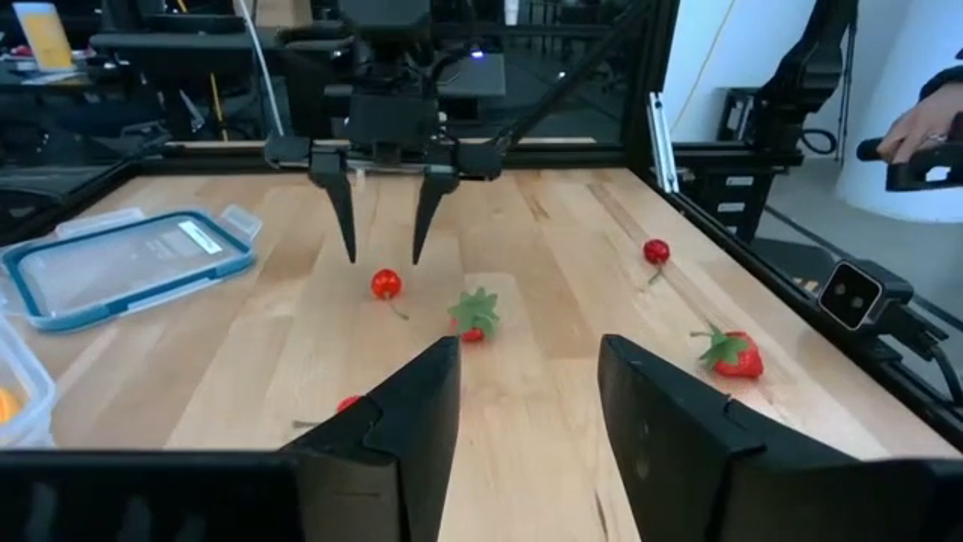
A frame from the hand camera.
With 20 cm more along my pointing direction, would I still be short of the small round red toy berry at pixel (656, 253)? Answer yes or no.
Yes
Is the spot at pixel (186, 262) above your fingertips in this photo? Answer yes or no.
Yes
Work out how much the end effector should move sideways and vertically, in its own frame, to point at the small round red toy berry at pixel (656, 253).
Right 158 mm; down 88 mm
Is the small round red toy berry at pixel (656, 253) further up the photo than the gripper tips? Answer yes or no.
Yes
